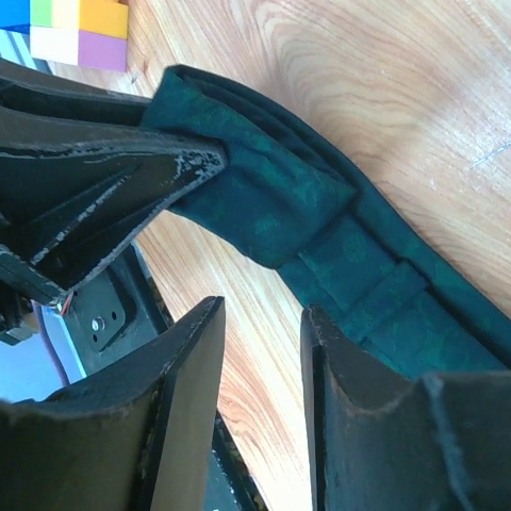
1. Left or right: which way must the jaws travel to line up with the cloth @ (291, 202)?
right
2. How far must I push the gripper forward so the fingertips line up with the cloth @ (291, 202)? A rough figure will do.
2 inches
